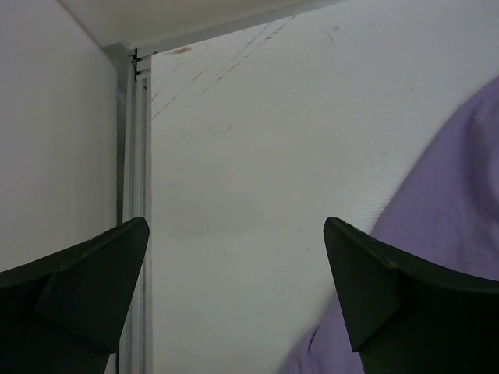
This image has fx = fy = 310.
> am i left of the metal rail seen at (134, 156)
no
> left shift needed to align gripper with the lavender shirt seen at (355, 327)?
no
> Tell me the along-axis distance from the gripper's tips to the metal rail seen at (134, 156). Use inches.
10.3 in
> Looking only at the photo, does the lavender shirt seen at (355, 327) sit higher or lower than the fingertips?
lower
